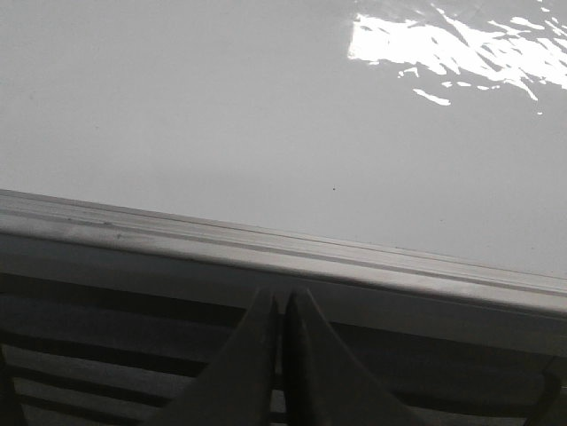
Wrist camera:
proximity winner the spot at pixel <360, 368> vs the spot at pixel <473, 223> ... spot at pixel <360, 368>
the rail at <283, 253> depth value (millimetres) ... 204
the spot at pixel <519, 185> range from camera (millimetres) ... 207
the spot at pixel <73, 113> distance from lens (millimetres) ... 208
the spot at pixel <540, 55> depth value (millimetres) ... 216
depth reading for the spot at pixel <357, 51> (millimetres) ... 213
